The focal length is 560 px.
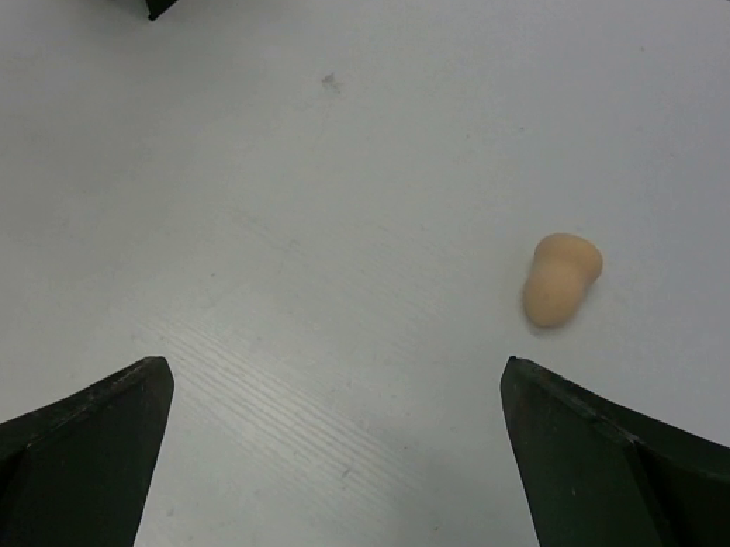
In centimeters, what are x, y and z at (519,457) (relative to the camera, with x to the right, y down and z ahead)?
(3.7, 4.5, 13.5)

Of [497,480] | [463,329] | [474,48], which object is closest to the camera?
[497,480]

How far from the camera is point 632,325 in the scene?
340mm

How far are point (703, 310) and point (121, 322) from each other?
1.155 feet

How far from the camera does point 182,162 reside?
370 mm

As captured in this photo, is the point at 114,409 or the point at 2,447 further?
the point at 114,409

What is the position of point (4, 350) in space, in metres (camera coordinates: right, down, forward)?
(-0.210, 0.045, 0.307)

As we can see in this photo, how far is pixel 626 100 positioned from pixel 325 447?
32.7 cm

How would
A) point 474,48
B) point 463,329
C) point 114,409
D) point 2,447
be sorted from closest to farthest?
point 2,447, point 114,409, point 463,329, point 474,48

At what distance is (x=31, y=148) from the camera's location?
368 millimetres

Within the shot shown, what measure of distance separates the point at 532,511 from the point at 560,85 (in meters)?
0.365

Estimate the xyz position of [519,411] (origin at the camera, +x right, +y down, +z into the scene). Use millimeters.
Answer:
(37, 33, 134)

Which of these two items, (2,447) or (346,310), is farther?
(346,310)

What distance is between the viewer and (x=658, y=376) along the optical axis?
1.073 ft

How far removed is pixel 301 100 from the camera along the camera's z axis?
39.9 centimetres

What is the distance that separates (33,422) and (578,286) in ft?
0.943

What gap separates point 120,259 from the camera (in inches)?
13.26

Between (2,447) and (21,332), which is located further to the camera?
(21,332)

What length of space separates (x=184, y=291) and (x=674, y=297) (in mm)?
300

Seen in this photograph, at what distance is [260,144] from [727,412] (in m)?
0.329

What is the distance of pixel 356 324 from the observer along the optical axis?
329mm

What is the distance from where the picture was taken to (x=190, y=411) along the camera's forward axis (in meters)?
0.301

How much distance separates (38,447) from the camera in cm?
8.2
